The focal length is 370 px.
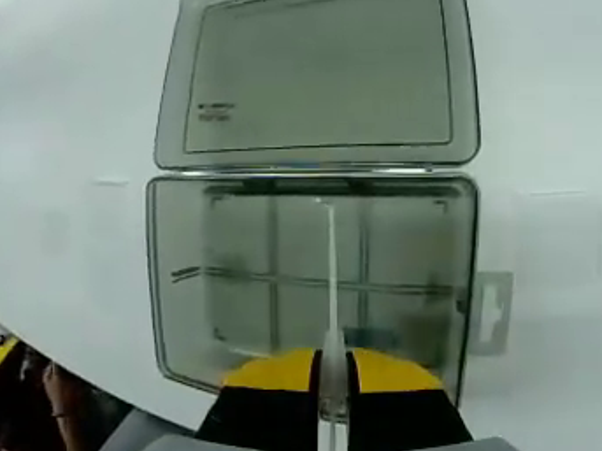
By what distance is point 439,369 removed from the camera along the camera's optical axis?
0.607 feet

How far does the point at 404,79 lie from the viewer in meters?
0.157

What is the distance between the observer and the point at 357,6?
166 mm

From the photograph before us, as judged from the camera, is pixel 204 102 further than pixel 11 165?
No

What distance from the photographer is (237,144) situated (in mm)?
184

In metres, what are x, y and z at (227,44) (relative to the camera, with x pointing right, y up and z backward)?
(-0.044, 0.102, -0.190)

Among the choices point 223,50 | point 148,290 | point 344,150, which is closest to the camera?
point 344,150

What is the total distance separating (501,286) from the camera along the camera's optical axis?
0.134m

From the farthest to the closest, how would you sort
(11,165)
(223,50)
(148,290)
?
(11,165)
(148,290)
(223,50)

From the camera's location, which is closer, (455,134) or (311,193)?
(455,134)

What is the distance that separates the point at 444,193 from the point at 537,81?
81 millimetres

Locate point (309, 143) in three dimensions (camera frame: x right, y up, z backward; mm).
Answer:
(4, 39, -172)

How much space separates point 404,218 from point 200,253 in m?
0.129

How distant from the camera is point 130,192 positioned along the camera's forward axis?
0.255 meters

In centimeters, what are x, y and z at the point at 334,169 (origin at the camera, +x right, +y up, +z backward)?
(1.5, 2.5, -16.1)

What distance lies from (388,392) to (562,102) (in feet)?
0.553

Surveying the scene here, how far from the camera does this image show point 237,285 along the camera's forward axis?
0.225 meters

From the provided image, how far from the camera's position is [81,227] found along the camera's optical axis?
281 millimetres

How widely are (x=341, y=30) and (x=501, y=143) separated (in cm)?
10.1

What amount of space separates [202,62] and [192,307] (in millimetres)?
150

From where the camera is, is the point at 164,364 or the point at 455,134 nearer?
the point at 455,134

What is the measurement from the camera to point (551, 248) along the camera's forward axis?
160 millimetres

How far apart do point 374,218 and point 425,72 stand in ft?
0.260
